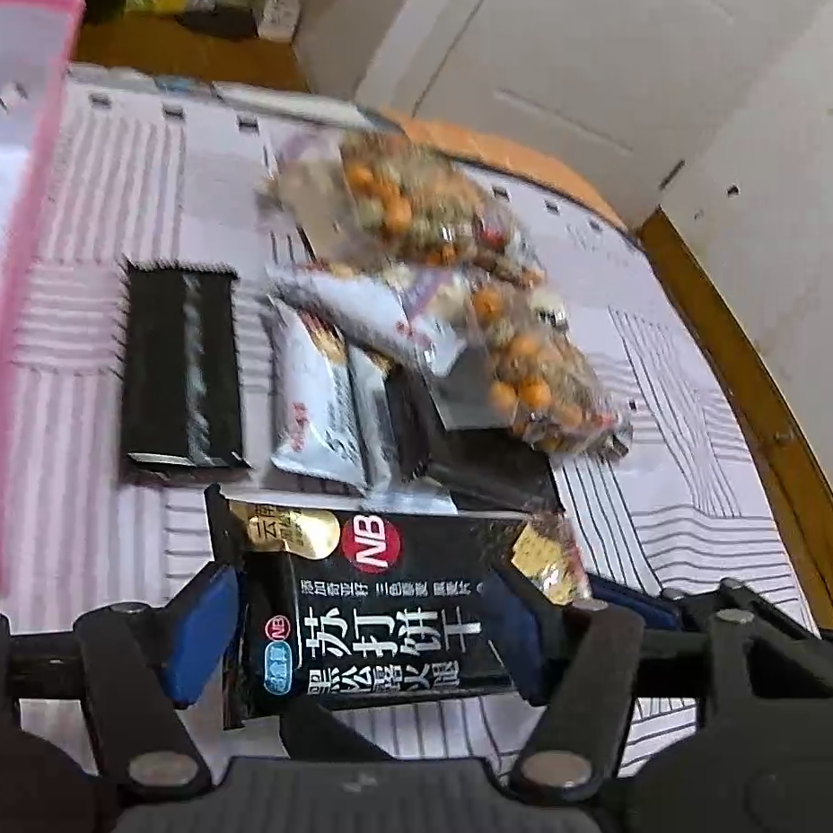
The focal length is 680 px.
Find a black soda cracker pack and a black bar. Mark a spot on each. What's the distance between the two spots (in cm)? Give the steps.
Black soda cracker pack: pixel (374, 610), depth ≈ 14.8 cm
Black bar: pixel (181, 368), depth ≈ 28.8 cm
Difference across the image ≈ 10.4 cm
Depth difference = 28.8 − 14.8 = 14.0 cm
Straight-line distance = √(difference across the image² + depth difference²) = √(10.4² + 14.0²) = 17.4 cm
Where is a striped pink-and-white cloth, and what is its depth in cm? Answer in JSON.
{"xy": [96, 548], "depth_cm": 23.7}
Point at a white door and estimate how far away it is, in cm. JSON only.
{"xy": [599, 0], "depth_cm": 113.4}
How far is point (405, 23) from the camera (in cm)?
113.7
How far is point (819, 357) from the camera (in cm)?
129.2
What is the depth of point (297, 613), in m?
0.14
